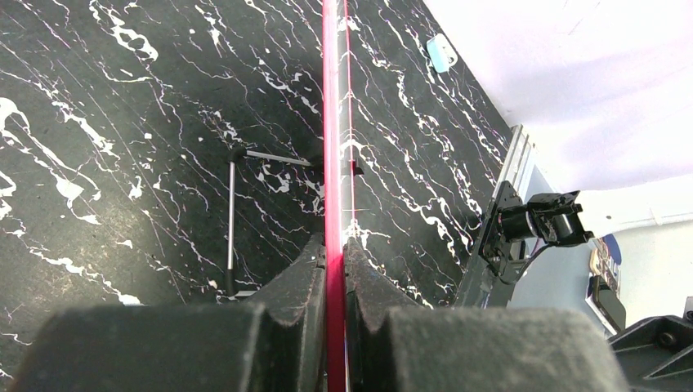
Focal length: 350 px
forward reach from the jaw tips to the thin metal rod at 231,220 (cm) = 13.2
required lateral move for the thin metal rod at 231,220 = left
